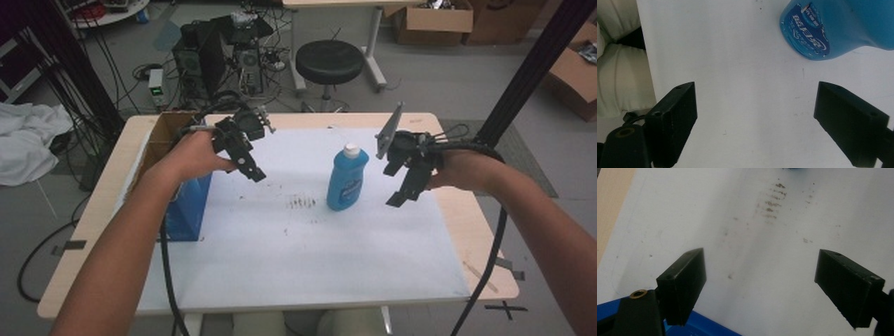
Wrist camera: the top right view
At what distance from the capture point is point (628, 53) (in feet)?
1.367

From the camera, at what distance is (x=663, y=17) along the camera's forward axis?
0.261 metres

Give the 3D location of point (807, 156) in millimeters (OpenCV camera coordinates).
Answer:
(99, 116, 279)

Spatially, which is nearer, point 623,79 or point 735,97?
point 735,97

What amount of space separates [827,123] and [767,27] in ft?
0.661

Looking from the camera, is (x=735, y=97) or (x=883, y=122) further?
(x=735, y=97)

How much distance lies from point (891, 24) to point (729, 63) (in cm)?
19.6

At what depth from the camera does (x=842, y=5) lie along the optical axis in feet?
0.395

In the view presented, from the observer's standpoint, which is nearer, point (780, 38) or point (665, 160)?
point (665, 160)

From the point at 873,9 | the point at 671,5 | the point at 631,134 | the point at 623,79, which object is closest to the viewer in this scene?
the point at 631,134

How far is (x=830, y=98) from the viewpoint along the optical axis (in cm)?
8.9

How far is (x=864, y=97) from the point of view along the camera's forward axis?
0.274m

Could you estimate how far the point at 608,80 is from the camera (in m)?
0.376

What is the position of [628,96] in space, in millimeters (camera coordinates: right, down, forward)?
(-272, 30, 389)

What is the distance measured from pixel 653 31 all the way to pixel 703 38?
0.260ft

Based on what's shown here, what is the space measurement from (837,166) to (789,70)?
0.569 ft

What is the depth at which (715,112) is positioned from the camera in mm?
272

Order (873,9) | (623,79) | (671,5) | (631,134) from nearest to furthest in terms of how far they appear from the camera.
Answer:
(631,134) → (873,9) → (671,5) → (623,79)

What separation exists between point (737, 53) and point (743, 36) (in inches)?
1.10

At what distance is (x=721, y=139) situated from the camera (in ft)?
0.903

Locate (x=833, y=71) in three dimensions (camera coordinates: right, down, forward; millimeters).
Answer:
(135, -19, 270)

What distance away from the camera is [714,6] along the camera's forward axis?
0.261m

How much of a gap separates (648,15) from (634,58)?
19.8 centimetres
